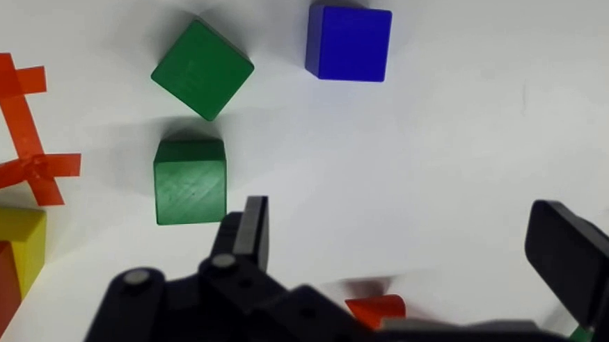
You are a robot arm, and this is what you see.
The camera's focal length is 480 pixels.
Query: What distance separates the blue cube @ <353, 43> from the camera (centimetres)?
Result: 32.6cm
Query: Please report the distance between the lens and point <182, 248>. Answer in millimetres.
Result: 405mm
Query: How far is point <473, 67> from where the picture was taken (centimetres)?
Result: 40.4cm
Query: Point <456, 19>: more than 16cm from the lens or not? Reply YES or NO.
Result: YES
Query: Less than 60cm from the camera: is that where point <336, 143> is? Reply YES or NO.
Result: YES
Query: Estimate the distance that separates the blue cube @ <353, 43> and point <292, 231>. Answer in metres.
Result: 0.177m
